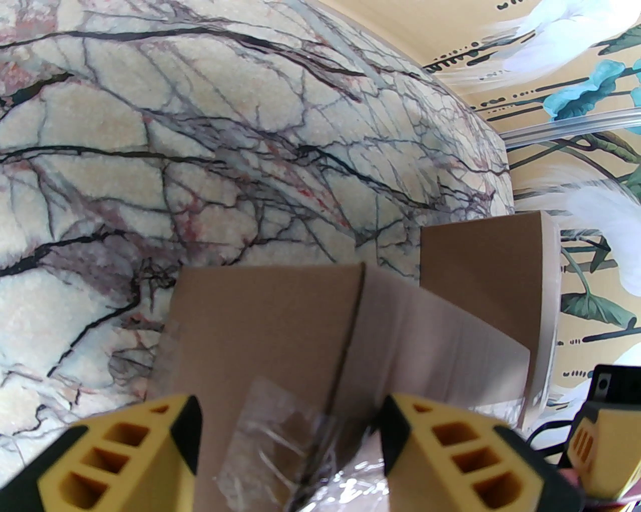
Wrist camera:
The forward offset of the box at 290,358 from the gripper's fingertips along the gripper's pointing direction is 1 cm.
